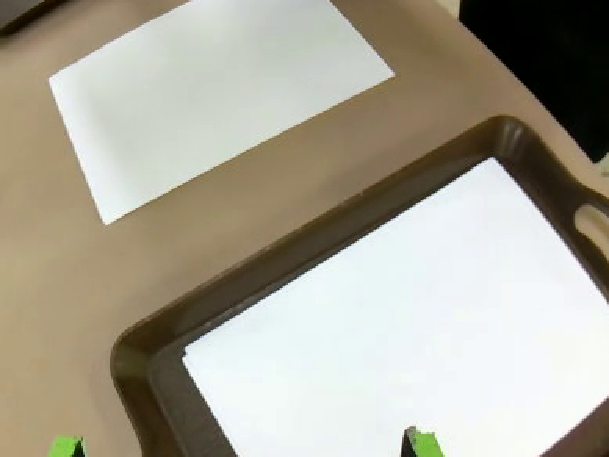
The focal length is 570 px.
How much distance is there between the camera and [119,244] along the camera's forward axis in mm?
470

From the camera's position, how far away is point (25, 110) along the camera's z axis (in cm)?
54.7

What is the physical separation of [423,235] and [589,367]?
6.55 inches

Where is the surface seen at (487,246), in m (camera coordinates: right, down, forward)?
(0.145, 0.012, 0.431)

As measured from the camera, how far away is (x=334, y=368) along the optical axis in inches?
15.91

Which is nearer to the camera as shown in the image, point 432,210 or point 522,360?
point 522,360

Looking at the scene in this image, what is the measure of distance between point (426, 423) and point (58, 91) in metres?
0.481

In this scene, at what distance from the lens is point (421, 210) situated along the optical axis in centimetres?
44.8

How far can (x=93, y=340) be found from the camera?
0.437 meters

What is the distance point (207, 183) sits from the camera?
1.589 feet

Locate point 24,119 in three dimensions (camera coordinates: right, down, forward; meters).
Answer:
(-0.293, -0.121, 0.542)

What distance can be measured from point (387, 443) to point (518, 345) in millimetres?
122

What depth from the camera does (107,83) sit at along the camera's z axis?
54.5 centimetres

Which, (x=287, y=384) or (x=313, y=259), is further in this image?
(x=313, y=259)

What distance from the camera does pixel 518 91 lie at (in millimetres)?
494

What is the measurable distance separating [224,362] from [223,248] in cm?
9.6

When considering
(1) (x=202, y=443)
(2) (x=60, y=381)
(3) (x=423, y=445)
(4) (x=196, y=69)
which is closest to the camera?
(3) (x=423, y=445)

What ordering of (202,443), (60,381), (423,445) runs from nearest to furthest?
1. (423,445)
2. (202,443)
3. (60,381)

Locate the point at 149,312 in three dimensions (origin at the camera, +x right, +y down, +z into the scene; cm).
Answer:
(-12.5, 6.7, 44.3)

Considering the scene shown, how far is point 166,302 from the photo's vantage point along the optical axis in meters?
0.445

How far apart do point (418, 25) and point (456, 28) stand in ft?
0.124

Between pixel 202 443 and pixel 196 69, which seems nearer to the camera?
pixel 202 443

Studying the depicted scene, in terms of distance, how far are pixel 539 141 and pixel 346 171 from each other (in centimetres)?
16.5
